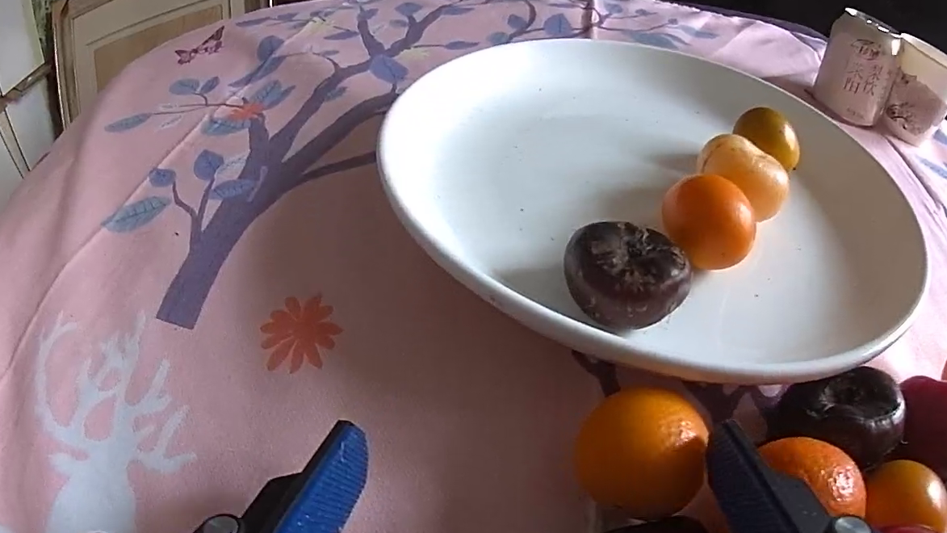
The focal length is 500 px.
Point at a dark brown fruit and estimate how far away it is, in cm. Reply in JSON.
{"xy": [625, 274], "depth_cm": 15.0}
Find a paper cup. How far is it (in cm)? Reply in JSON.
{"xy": [930, 81], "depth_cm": 27.8}
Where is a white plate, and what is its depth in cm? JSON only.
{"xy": [509, 147], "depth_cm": 23.8}
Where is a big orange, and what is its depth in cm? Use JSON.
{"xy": [643, 442], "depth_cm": 11.4}
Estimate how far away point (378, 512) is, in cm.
12.6
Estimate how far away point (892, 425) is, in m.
0.119
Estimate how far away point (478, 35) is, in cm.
36.2
